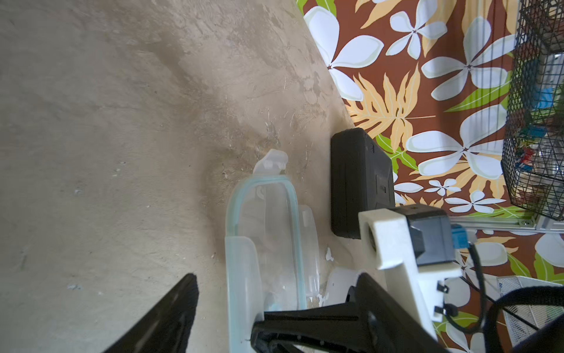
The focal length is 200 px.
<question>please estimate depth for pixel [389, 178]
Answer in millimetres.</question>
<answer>About 476 millimetres</answer>
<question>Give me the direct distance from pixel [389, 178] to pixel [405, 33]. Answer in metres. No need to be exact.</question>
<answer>About 0.28 metres</answer>
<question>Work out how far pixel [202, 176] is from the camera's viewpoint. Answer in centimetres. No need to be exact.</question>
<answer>About 19 centimetres</answer>
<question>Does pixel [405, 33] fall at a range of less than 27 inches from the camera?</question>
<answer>Yes</answer>
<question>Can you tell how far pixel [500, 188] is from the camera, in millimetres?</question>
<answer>About 593 millimetres</answer>
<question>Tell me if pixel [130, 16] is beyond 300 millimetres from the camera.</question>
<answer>No</answer>
